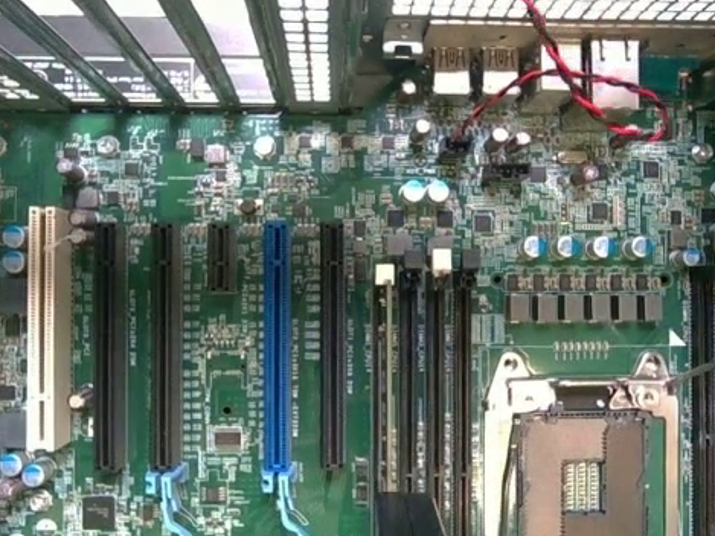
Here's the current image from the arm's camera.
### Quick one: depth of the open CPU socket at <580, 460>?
227 mm

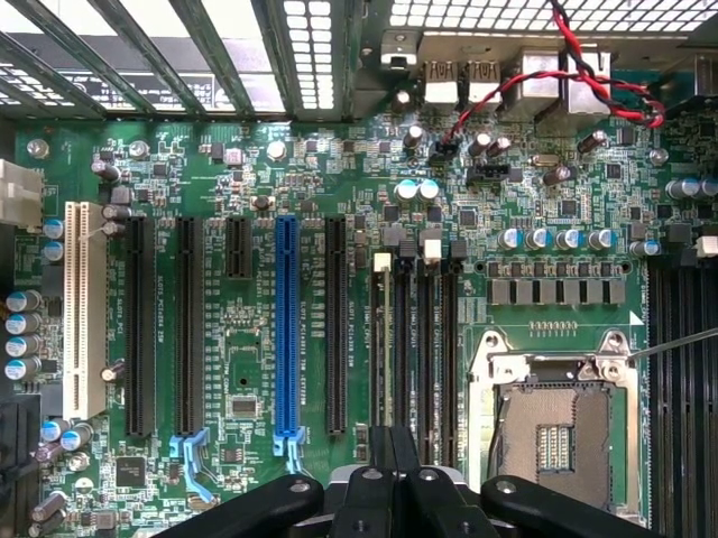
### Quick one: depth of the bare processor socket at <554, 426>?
193 mm

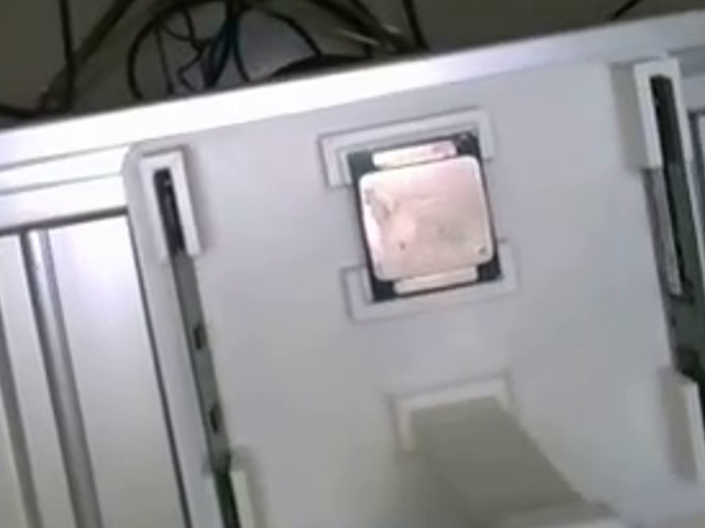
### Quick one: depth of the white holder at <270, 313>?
359 mm

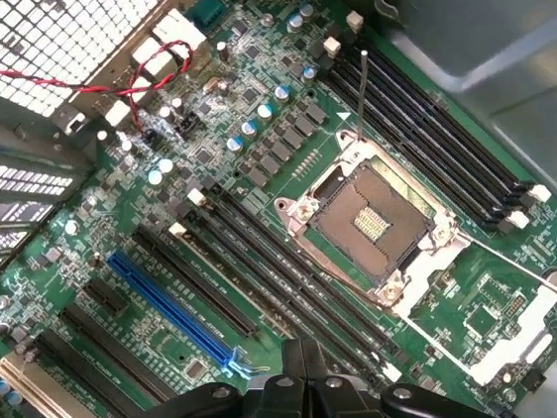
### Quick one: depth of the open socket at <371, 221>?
238 mm

